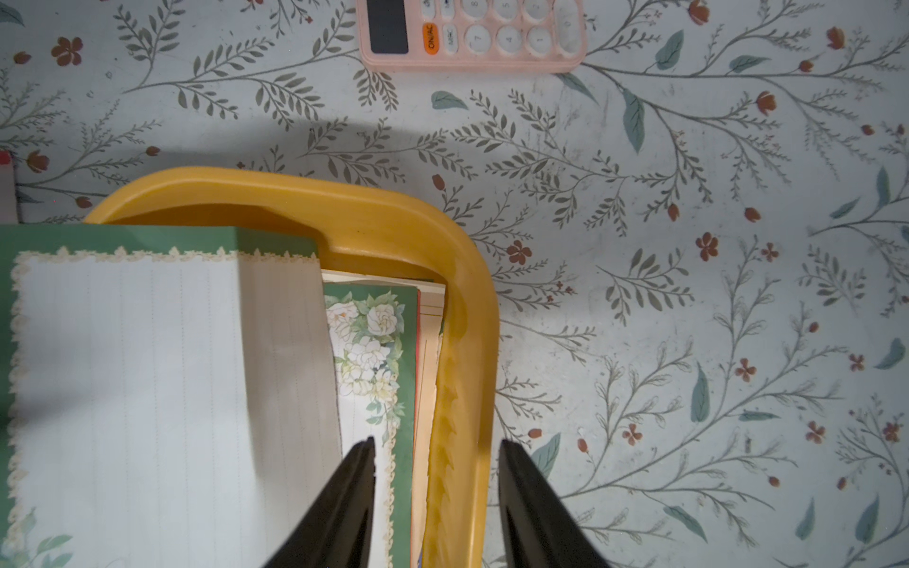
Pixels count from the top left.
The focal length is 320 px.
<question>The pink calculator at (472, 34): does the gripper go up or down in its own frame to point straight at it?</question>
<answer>Up</answer>
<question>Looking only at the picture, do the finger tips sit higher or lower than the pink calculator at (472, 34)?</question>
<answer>Lower</answer>
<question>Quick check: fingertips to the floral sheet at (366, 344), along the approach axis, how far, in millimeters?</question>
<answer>About 73 mm</answer>
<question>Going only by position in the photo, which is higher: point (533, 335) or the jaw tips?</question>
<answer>Point (533, 335)</answer>
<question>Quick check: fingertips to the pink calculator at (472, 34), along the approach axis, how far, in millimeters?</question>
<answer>About 167 mm</answer>
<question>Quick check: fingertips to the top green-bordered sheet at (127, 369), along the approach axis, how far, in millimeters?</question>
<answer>About 27 mm</answer>
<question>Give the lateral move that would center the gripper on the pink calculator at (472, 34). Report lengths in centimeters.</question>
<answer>Right 1.6 cm</answer>
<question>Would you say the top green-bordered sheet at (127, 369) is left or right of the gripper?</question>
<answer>Left</answer>
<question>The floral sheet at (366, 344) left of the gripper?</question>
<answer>Yes</answer>
